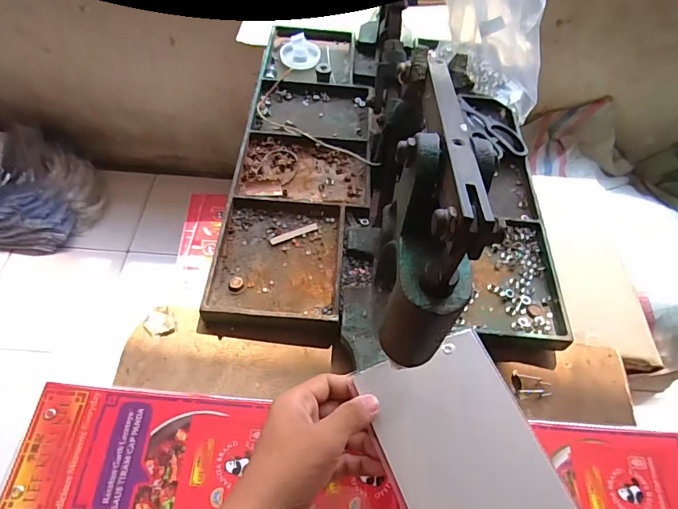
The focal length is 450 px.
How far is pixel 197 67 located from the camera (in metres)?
1.288

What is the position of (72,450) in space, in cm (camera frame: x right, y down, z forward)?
(-21.7, 15.9, 36.4)

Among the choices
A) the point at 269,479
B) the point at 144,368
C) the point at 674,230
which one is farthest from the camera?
the point at 674,230

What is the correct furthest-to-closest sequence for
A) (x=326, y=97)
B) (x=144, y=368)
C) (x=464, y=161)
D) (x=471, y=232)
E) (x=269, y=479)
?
(x=326, y=97) → (x=144, y=368) → (x=269, y=479) → (x=464, y=161) → (x=471, y=232)

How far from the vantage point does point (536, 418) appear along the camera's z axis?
41.6 cm

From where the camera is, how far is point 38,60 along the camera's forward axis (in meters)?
1.279

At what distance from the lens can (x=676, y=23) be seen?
1.130m

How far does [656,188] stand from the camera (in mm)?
1446

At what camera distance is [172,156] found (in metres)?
1.577

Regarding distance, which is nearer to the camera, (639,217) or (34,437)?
(34,437)

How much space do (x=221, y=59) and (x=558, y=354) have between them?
1.180m

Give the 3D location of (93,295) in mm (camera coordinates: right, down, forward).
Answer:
(-707, 117, 1291)

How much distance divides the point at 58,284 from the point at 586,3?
155.7cm

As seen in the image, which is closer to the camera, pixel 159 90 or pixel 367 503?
pixel 367 503

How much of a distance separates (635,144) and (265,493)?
1.561 metres

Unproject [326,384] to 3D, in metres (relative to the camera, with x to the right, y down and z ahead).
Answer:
(-0.010, 0.101, 0.351)

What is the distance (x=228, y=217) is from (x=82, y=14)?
1012 millimetres

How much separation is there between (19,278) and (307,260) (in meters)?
1.233

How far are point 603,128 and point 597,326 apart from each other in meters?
0.785

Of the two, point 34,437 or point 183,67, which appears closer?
point 34,437

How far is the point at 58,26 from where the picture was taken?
1.170m

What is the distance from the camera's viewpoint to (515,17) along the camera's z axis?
0.588 metres

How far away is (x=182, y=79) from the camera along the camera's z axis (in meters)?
1.329
